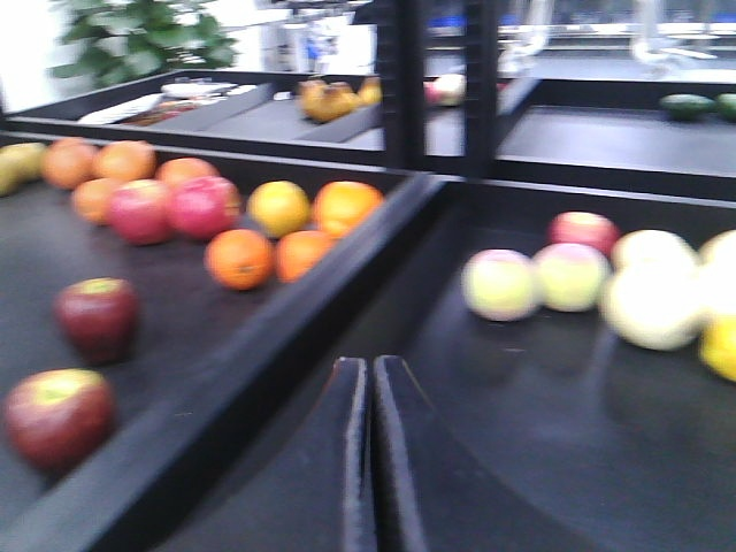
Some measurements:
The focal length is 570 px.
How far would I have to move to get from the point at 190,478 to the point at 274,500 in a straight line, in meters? Around 0.360 meters.
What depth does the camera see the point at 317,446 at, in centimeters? Around 8.2 centimeters.
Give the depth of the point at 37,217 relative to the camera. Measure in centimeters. Around 98.2 centimeters.
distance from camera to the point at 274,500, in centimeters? Around 6.8 centimeters.
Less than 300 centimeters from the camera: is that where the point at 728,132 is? Yes.
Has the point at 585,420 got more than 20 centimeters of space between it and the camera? Yes.
